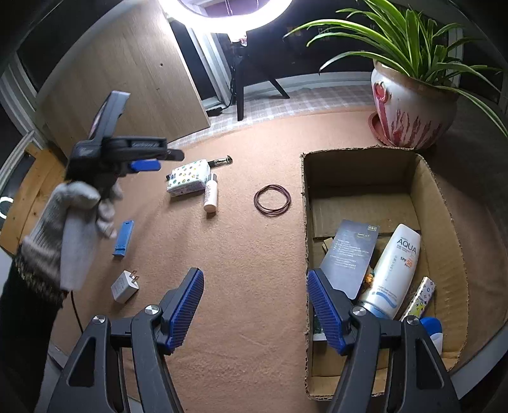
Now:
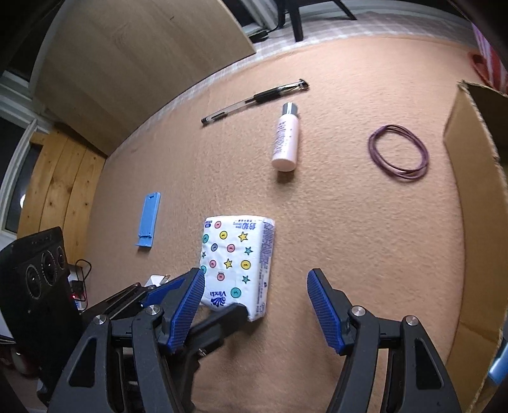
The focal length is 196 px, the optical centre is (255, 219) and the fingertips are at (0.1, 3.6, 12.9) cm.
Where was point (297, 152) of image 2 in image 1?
[216, 202]
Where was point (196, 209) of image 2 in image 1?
[157, 233]
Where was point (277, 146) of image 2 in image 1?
[206, 198]
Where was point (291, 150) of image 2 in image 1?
[214, 201]
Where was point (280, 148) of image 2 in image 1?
[207, 199]
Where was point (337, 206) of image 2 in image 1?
[232, 231]
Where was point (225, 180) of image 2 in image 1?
[176, 216]
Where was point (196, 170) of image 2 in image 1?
[159, 209]
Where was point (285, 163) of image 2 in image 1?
[211, 207]
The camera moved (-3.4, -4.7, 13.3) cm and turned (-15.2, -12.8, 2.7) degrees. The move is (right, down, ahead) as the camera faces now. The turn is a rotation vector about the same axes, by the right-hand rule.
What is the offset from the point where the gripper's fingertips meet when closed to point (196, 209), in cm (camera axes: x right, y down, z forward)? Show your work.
Match in image 1: (157, 233)
Lens distortion: too large to triangulate
Depth by eye: about 20.7 cm
Right of the camera: about -6.4 cm
Down from the camera: about -1.1 cm
Offset = (right, down, depth) - fingertips = (-6.4, -1.1, 20.7) - (0.1, 3.6, 12.9) = (-6.5, -4.7, 7.8) cm
If I closed now, would that point be between the fingertips? no
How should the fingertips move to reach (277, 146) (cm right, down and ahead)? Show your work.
Match in image 1: (206, 198)
Lens distortion: too large to triangulate
Depth by eye: about 15.3 cm
Right of the camera: about 1.9 cm
Down from the camera: about -6.0 cm
Offset = (right, down, depth) - fingertips = (1.9, -6.0, 15.3) - (0.1, 3.6, 12.9) = (1.8, -9.6, 2.4) cm
If I closed now, would that point be between the fingertips? no
